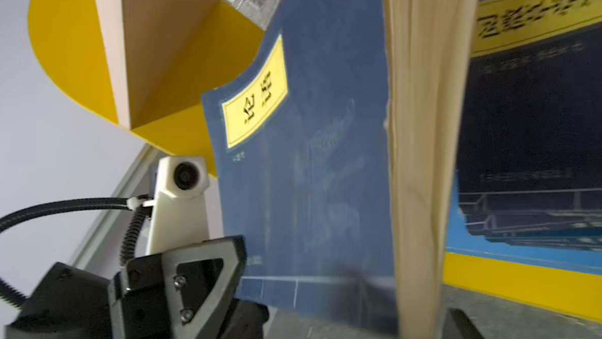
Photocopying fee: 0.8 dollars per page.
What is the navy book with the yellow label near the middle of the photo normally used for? It is normally used for reading.
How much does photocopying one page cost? 0.8 dollars
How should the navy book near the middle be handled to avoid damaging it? Grip it gently but firmly, taking care not to bend its cover or crease its pages.
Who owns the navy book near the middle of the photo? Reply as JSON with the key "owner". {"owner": "can't tell from the photo"}
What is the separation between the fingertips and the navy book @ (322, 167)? 49 millimeters
